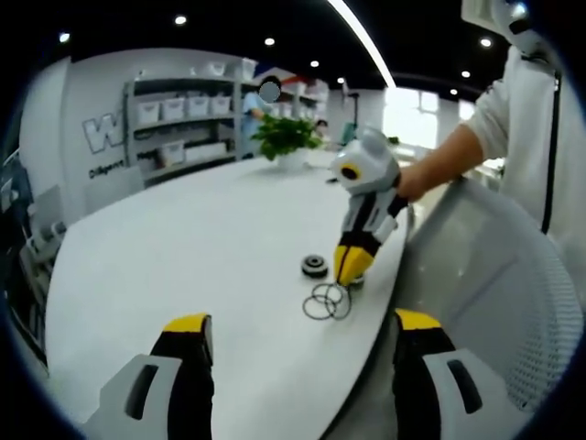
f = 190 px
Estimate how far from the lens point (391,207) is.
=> Around 21.2 cm.
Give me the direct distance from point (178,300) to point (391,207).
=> Around 32.0 cm.
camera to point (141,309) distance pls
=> Around 20.4 cm.
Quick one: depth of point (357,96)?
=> Around 182.5 cm.
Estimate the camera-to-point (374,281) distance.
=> Around 28.2 cm.
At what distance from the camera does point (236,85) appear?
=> Around 201.2 cm.
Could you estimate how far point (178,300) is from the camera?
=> Around 23.6 cm.
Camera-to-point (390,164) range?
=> Around 21.5 cm.
